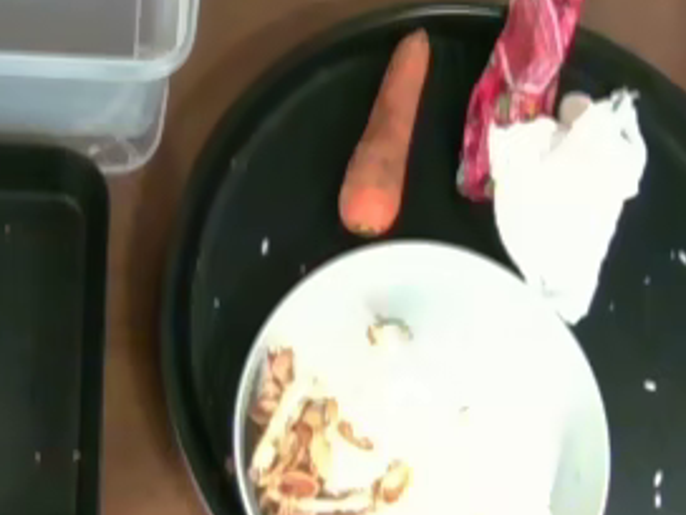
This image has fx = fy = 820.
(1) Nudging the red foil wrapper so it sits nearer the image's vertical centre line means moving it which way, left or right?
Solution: Left.
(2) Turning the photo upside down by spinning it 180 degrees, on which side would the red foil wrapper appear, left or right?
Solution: Left.
